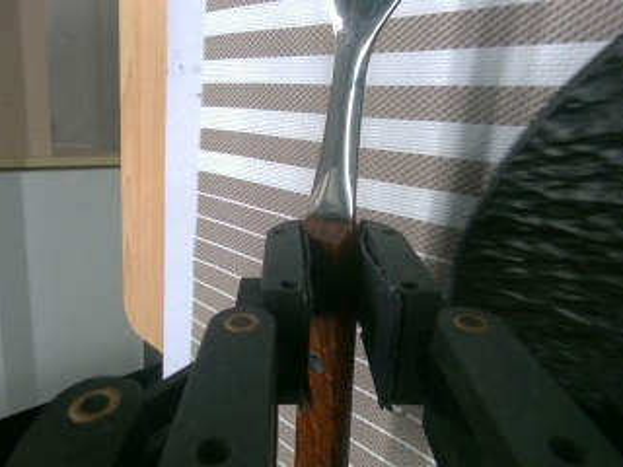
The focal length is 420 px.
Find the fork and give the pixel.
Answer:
(345, 125)

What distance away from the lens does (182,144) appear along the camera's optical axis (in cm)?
23.4

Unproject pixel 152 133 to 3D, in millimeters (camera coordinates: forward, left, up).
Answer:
(287, 111, 70)

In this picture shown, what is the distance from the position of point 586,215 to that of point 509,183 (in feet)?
0.061

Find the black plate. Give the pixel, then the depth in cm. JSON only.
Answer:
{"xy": [592, 242], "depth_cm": 10.5}

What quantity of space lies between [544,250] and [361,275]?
0.049m

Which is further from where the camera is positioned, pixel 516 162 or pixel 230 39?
pixel 230 39

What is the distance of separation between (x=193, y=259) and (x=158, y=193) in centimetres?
7.8

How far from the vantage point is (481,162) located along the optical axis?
135 millimetres

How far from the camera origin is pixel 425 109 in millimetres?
144

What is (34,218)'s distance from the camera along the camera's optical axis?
1074 mm

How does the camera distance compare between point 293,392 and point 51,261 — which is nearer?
point 293,392

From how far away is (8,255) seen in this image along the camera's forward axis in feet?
3.433

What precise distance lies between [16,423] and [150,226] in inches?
37.38

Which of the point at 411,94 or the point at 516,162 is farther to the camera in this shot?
the point at 411,94

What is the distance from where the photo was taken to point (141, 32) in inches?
10.79

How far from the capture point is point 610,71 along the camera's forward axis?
0.312 ft

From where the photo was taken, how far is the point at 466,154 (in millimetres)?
138

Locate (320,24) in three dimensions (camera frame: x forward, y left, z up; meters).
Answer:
(0.166, -0.003, 0.083)
